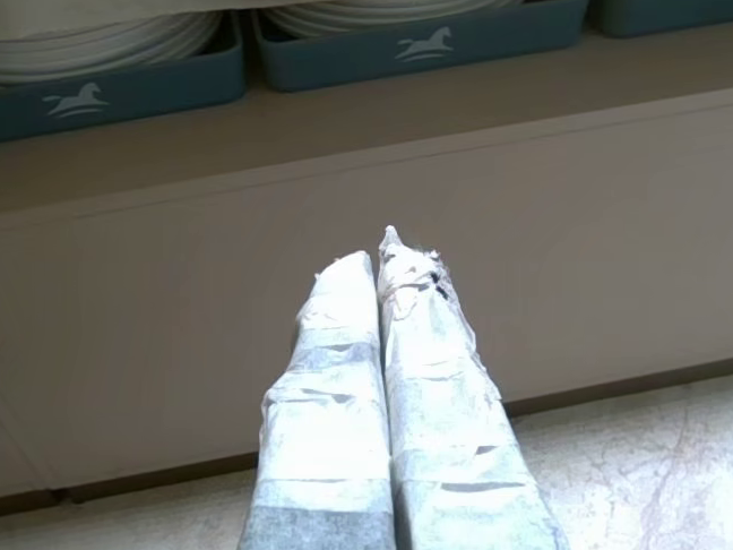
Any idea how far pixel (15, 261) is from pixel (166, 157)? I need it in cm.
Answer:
13.1
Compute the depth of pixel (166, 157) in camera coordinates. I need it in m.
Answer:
0.511
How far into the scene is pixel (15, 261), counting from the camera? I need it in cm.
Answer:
50.3
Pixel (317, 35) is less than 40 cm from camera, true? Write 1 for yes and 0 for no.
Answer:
0
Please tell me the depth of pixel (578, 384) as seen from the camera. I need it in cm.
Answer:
77.5
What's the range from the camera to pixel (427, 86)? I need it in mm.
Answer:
560
